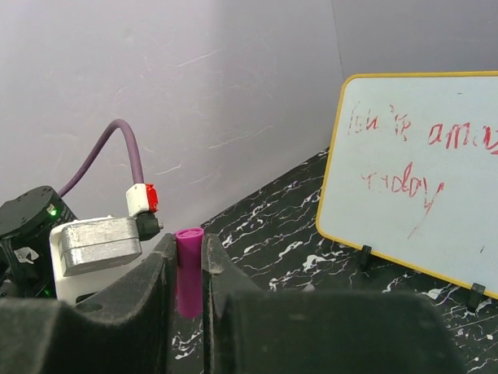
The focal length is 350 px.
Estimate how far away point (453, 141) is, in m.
0.47
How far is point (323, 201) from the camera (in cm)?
62.2
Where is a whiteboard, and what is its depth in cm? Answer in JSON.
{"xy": [436, 193], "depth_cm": 49.0}
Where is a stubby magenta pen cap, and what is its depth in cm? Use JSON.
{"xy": [189, 236], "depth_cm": 14.4}
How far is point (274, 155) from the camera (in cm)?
85.7
